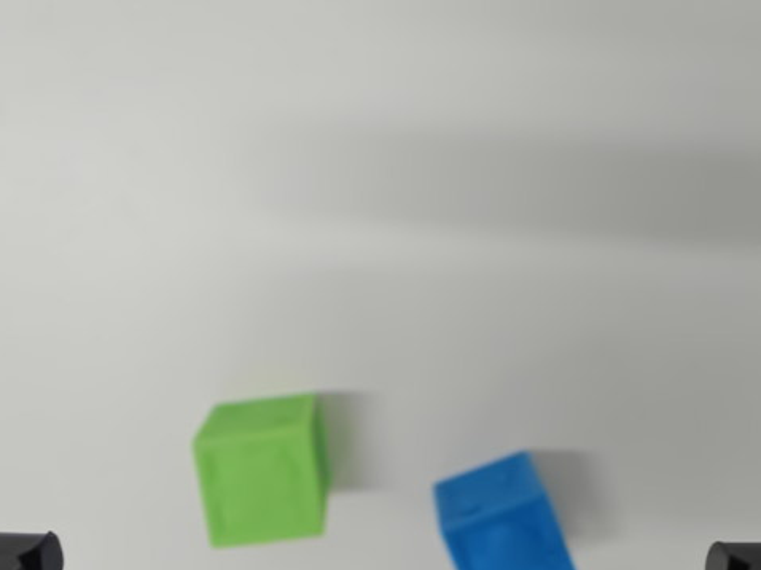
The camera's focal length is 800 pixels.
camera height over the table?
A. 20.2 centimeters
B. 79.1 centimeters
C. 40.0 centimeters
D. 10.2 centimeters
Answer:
C. 40.0 centimeters
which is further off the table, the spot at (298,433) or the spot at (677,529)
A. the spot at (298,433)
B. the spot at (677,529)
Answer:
A. the spot at (298,433)
